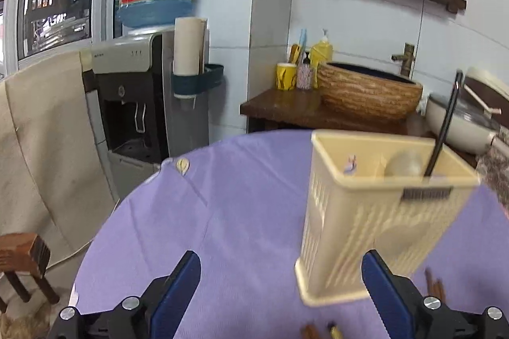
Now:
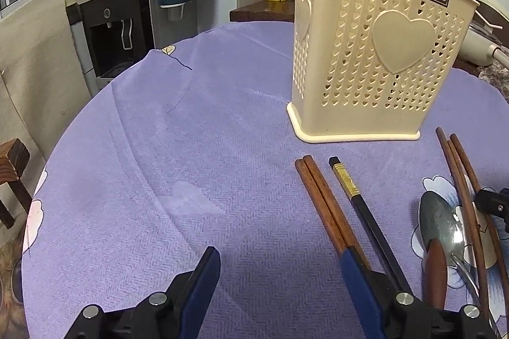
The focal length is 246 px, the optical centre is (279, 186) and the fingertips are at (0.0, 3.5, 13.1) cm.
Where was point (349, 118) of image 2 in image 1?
[348, 287]
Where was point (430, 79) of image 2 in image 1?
[423, 248]
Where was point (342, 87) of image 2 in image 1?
[343, 273]
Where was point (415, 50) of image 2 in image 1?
[411, 240]
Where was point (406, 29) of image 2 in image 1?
[405, 233]
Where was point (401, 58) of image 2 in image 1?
[398, 249]
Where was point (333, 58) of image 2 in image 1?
[339, 259]
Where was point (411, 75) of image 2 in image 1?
[405, 254]
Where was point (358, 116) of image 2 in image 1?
[355, 285]
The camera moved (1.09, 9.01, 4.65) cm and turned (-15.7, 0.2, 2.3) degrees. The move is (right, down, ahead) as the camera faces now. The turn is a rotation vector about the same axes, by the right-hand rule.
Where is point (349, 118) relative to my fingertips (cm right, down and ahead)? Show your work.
Match in image 1: (348, 287)
Lens distortion: too large to triangulate
Estimated depth ≈ 19.1 cm
Right of the camera ≈ 5.7 cm
Down from the camera ≈ -5.6 cm
From the fingertips = (right, down, depth) - fingertips = (5.7, -5.6, 19.1) - (0.0, 3.5, 13.1) = (5.7, -9.1, 6.0) cm
Between the fingers? no
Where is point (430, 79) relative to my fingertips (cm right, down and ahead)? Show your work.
Match in image 1: (423, 248)
Lens distortion: too large to triangulate
Estimated depth ≈ 16.4 cm
Right of the camera ≈ 12.7 cm
Down from the camera ≈ -9.1 cm
From the fingertips = (right, down, depth) - fingertips = (12.7, -9.1, 16.4) - (0.0, 3.5, 13.1) = (12.7, -12.6, 3.3) cm
Between the fingers? no
